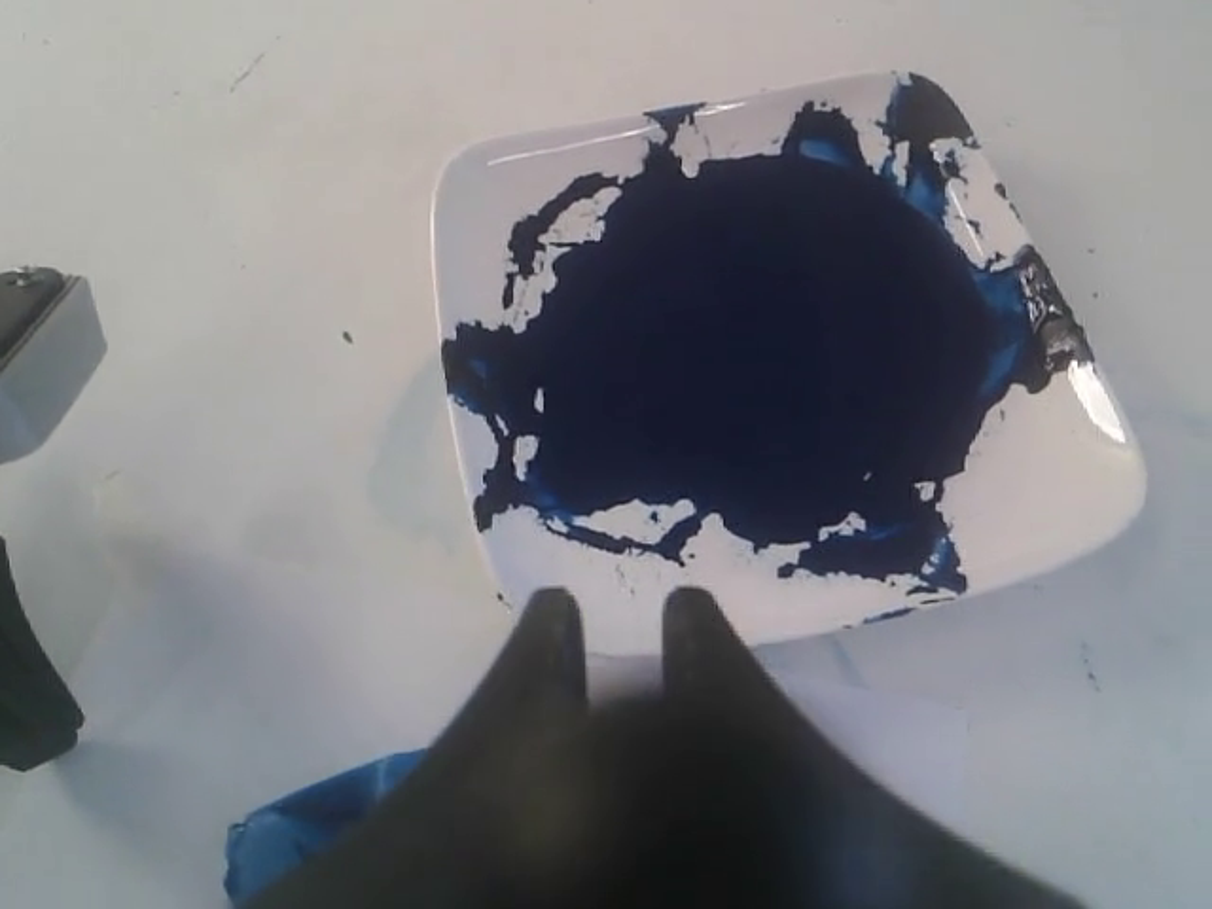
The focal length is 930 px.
What's the actual width across the white square dish? Roughly is fine. Say it as you would aloud.
Twenty-four centimetres.
If you stretched a string from the dark navy paint pool near (758, 362) straight to the white square dish near (1070, 493), how long would it be? Roughly is fine. Say it as you would aloud.
Twelve centimetres.
How far is the white square dish from where the picture was taken? Roughly is fine. Say it as you would aloud.
Thirty-three centimetres.
Please tell me the depth of the dark navy paint pool as seen from the camera. Roughly is fine. Say it as you would aloud.
Thirty-seven centimetres.
